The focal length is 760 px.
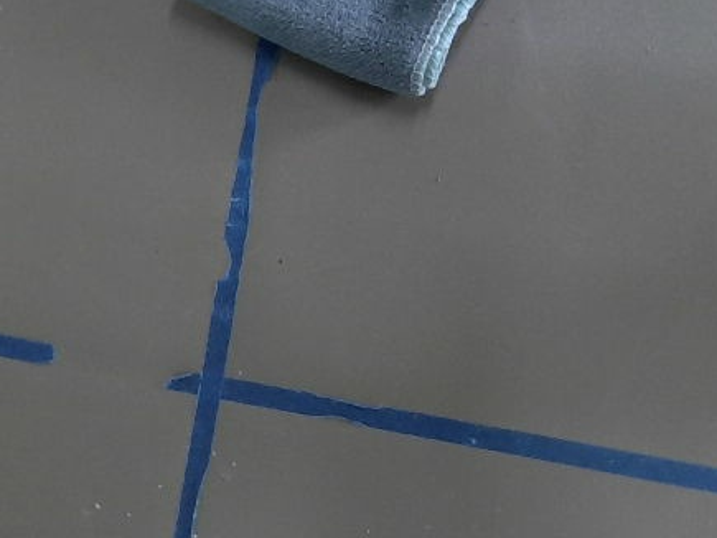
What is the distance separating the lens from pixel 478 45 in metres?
0.311

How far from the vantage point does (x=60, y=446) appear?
34.1cm

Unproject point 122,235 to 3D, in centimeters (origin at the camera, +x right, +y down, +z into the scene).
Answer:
(-10.2, -1.5, 33.6)

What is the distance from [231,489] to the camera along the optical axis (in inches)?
12.94

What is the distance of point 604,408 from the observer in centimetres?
30.3

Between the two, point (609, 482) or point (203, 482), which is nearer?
point (609, 482)

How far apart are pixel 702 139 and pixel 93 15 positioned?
0.263m

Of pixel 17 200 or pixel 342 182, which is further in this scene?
pixel 17 200

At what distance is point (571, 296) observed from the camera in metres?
0.305

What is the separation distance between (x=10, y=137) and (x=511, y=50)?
22.2cm

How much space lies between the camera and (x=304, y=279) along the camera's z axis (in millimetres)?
323

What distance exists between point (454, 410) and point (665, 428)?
0.084 metres

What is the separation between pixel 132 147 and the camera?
1.100ft

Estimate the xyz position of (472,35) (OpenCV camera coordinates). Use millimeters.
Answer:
(47, -96, 311)

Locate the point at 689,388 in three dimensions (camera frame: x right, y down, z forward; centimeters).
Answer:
(13.2, 4.8, 29.7)

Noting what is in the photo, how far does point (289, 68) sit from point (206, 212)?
7.0cm

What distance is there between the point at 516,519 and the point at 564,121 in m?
0.163

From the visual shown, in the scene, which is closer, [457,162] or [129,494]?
[457,162]

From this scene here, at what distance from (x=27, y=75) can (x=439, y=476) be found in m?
0.249

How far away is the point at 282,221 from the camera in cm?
32.5

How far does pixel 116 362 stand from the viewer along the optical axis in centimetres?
33.7
